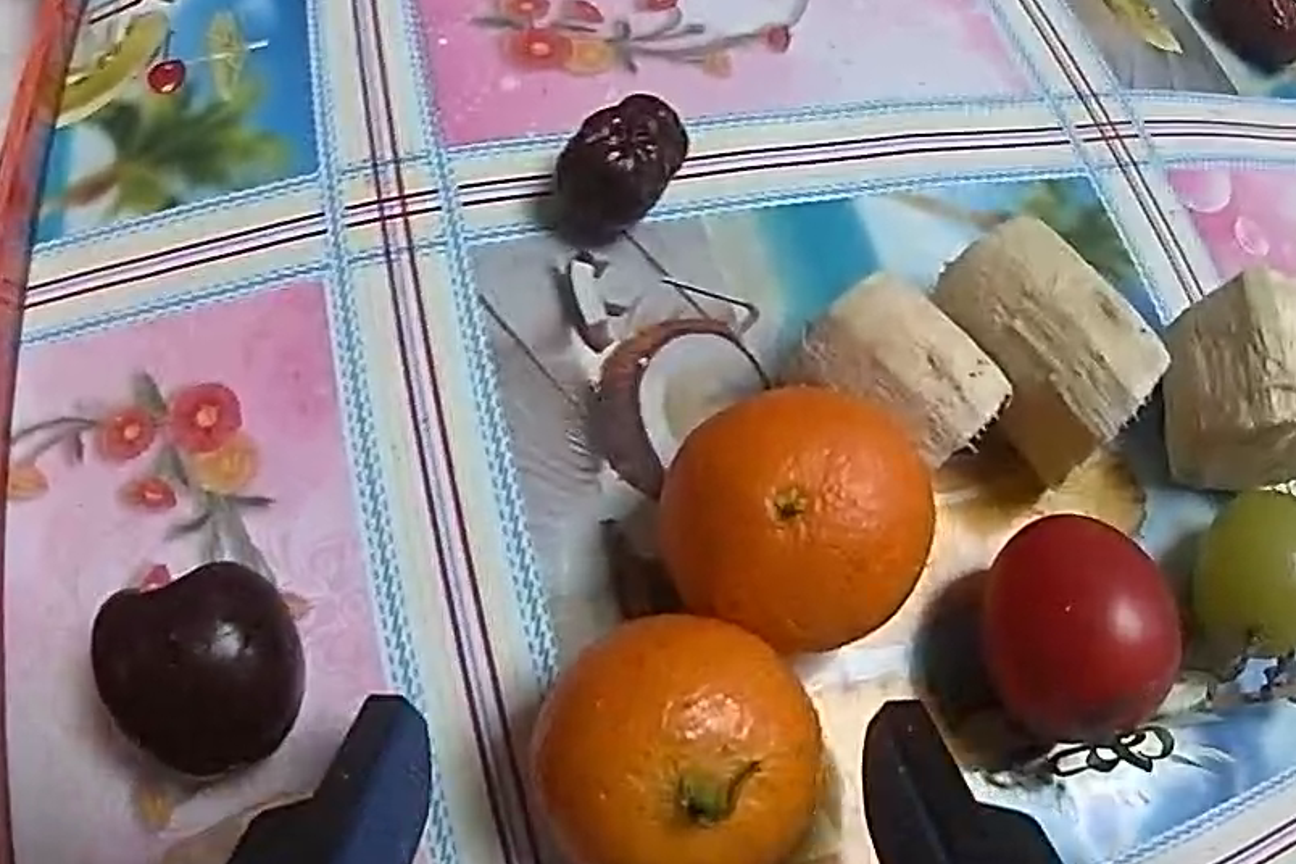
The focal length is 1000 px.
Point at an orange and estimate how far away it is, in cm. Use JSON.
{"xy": [800, 510], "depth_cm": 11.5}
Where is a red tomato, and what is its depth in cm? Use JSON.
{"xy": [1077, 605], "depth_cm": 12.1}
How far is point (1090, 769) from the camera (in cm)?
13.8
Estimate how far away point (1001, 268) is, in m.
0.141
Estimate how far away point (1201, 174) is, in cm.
18.8
